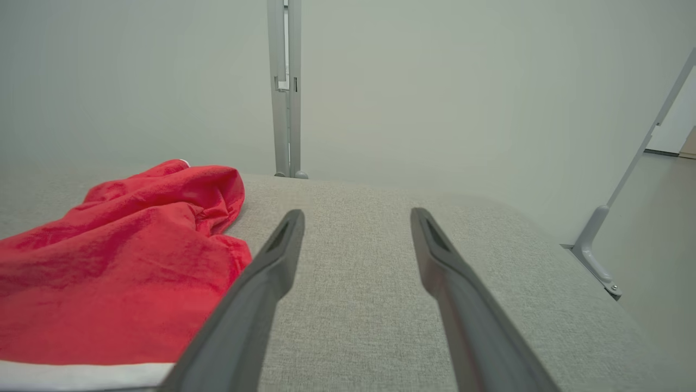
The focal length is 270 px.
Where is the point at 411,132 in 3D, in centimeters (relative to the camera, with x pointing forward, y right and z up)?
(63.1, 15.4, 14.8)

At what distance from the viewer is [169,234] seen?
0.22 m

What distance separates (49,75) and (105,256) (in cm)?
74.3

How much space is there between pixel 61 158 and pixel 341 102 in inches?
30.66

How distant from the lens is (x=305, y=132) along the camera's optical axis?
638mm

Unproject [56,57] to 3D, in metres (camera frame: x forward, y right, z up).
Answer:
(0.588, -0.684, 0.322)

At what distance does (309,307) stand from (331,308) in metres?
0.02

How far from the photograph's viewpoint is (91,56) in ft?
1.92

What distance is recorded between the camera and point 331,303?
242mm

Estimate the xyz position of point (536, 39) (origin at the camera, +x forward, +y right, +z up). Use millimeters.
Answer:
(536, 393, 321)

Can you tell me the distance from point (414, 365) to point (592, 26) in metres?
0.73

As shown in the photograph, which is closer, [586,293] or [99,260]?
[99,260]

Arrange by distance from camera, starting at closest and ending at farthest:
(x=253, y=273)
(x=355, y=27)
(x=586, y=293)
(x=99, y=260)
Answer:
(x=253, y=273)
(x=99, y=260)
(x=586, y=293)
(x=355, y=27)

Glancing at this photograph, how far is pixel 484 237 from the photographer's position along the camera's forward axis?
36.6cm

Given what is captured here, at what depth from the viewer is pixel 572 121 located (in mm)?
614

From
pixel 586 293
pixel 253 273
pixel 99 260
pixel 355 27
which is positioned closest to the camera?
pixel 253 273

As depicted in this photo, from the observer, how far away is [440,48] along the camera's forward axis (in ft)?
1.82

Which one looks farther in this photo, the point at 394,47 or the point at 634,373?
the point at 394,47

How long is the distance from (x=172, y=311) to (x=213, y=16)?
1.958ft

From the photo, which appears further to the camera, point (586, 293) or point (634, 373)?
point (586, 293)

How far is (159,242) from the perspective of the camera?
0.21m

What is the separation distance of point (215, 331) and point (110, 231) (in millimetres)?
211

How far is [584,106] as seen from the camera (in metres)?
0.60
